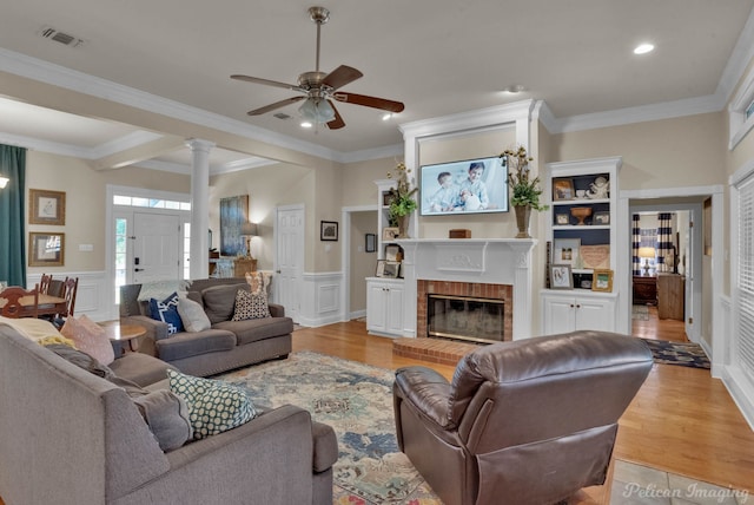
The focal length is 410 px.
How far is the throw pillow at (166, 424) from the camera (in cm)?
142.0
